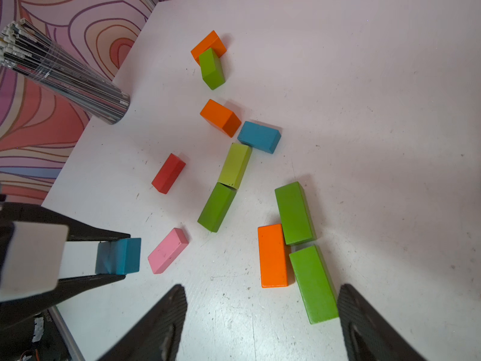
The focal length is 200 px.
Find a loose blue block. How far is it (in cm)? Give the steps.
Pixel: (259, 137)
Opposite edges: (255, 148), (263, 125)
Span in the image = √((263 − 255)² + (148 − 125)²) = 24 px
Real span ≈ 3.3 cm
Depth = focal length × real span / span in the image = 200 × 3.3 / 24 = 27.5 cm
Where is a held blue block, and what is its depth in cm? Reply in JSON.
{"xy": [124, 254], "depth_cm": 19.0}
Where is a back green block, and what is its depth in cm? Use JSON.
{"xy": [211, 68], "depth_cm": 35.4}
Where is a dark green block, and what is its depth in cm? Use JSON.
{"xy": [217, 206], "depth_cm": 28.1}
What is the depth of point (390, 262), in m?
0.199
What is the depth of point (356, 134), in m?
0.251
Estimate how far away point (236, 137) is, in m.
0.324
